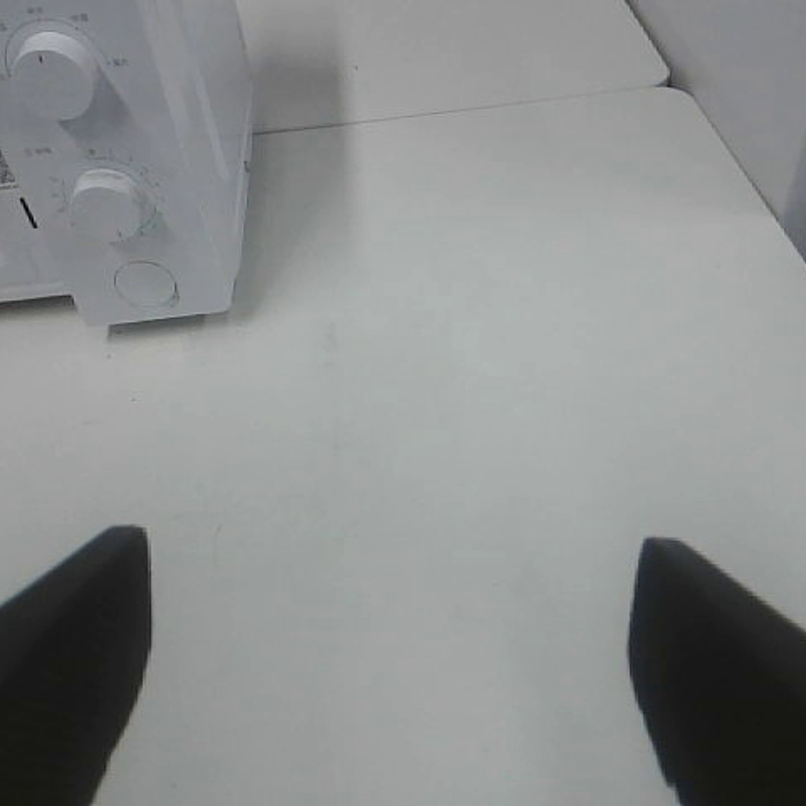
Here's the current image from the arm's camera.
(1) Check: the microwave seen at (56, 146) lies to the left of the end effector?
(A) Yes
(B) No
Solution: (A) Yes
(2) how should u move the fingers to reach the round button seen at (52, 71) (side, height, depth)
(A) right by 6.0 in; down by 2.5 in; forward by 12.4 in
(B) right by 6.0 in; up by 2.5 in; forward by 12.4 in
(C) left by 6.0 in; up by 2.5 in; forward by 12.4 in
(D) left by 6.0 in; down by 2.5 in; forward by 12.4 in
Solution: (C) left by 6.0 in; up by 2.5 in; forward by 12.4 in
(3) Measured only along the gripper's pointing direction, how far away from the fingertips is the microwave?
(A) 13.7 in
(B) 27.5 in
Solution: (A) 13.7 in
